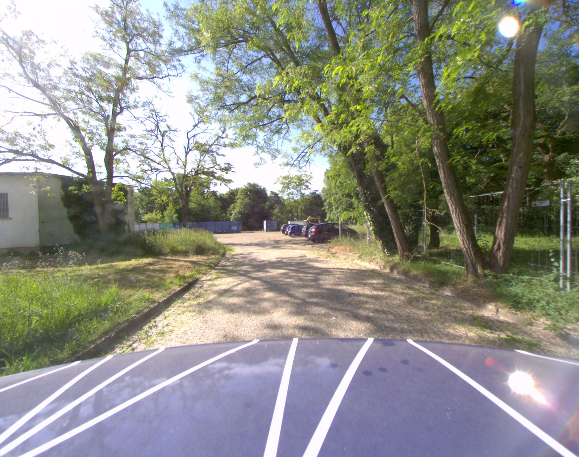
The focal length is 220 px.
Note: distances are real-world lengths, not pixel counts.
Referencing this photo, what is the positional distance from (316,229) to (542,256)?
41.5 ft

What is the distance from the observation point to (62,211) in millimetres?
14114

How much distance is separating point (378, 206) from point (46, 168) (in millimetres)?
14938

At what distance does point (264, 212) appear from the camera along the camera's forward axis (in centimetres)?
6311

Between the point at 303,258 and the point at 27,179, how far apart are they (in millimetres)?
12987

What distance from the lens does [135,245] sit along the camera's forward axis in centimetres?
1252

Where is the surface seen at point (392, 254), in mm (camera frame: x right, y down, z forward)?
(3651, 892, 7662)

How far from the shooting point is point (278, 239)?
2489 cm

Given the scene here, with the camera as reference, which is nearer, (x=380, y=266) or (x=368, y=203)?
(x=380, y=266)

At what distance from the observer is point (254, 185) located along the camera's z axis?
212 feet

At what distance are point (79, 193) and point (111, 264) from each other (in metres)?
8.92

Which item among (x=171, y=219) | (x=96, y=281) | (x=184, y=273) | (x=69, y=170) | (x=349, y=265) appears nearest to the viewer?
(x=96, y=281)

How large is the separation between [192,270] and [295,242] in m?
13.2

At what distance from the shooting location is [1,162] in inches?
429

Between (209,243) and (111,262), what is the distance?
468 centimetres

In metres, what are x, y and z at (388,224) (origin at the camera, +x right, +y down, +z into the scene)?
(3.70, -0.17, 8.09)

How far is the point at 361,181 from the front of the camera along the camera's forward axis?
8190 mm

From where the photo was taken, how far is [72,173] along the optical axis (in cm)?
1262

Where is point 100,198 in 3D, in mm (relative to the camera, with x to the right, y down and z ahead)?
(-11284, -1777, 13724)

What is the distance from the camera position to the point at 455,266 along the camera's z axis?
6.32 m

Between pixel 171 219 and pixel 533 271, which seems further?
pixel 171 219

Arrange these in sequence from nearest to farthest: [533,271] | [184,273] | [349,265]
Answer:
1. [533,271]
2. [184,273]
3. [349,265]
